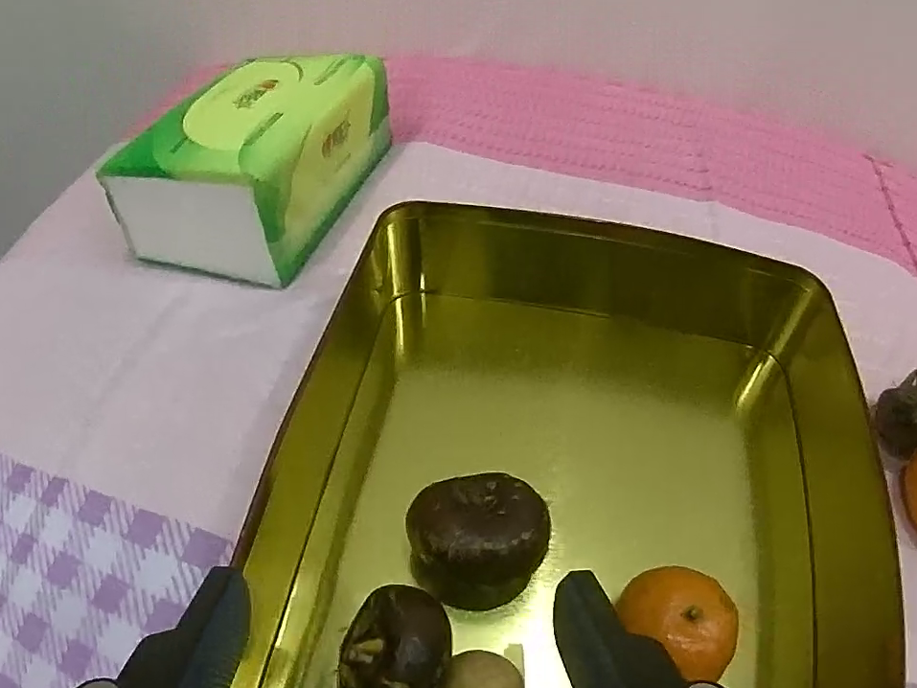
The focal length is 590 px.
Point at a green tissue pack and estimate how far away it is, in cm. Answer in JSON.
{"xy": [240, 180], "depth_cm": 21.8}
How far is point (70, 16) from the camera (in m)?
0.420
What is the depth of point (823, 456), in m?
0.172
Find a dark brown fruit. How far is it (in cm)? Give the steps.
Pixel: (479, 535)
Edges: (412, 552), (549, 531)
Span in pixels = sqrt((549 - 412)^2 + (552 - 531)^2) = 139 px
True span ≈ 3.9 cm
Depth = focal length * true span / span in pixels = 590 * 3.9 / 139 = 16.6 cm
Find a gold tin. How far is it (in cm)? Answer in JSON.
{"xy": [671, 387], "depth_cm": 21.3}
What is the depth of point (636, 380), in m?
0.216
